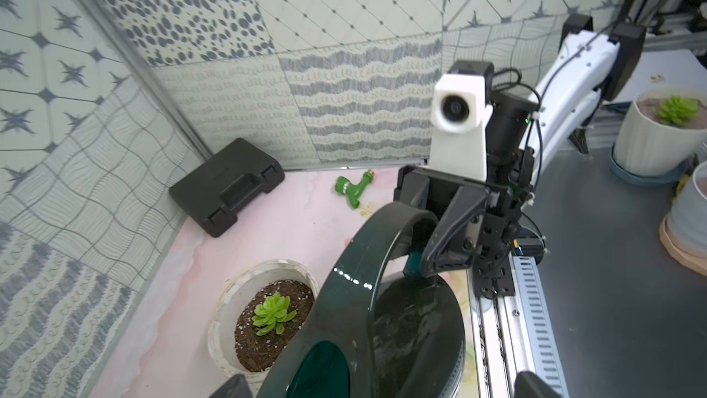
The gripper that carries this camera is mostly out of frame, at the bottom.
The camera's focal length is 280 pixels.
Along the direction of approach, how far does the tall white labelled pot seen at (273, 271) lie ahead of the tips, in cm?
Roughly 32 cm ahead of the tips.

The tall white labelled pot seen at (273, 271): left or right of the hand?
Left, as far as I can tell.

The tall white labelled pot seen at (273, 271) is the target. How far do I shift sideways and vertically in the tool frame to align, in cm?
It's 18 cm left and 17 cm down in the gripper's frame.

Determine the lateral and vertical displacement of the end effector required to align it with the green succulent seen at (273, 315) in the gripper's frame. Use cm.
The alignment correction needed for the green succulent seen at (273, 315) in the end effector's frame is 16 cm left and 21 cm down.

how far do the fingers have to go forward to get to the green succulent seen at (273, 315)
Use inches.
It's 10 in.

